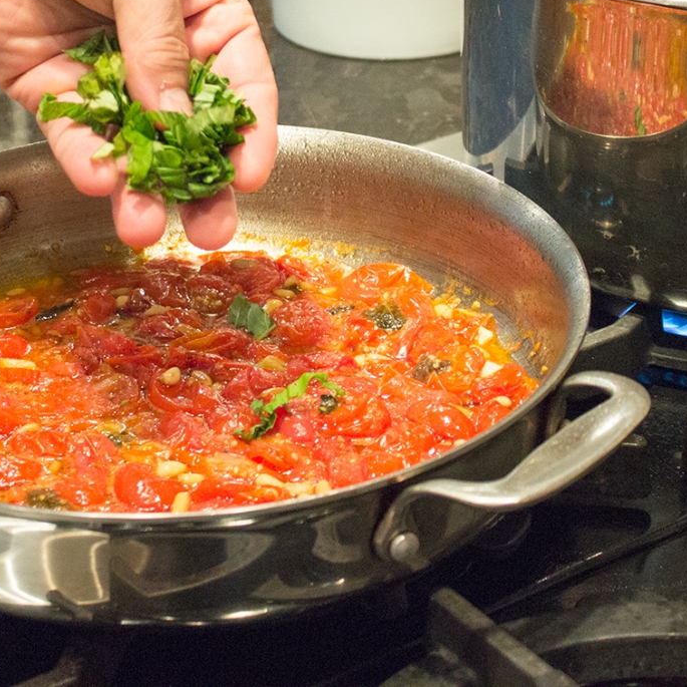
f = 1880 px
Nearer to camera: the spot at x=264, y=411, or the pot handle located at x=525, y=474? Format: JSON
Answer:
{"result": "pot handle located at x=525, y=474"}
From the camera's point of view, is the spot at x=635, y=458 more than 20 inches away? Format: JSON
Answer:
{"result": true}
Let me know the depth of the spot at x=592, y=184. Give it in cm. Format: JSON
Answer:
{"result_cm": 72.2}
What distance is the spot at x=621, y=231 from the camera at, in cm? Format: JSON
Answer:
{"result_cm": 71.8}
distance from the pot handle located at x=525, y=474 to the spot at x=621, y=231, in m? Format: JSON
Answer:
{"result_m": 0.177}
